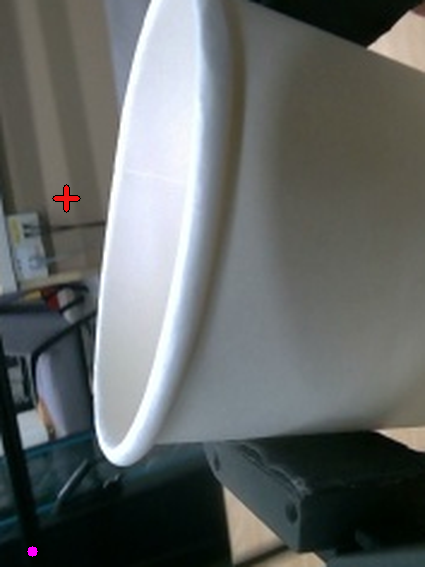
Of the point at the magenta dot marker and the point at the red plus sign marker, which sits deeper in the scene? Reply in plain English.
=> The farther one is the point at the red plus sign marker.
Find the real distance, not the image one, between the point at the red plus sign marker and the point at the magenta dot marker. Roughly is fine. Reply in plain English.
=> Roughly 0.9m in a straight line.
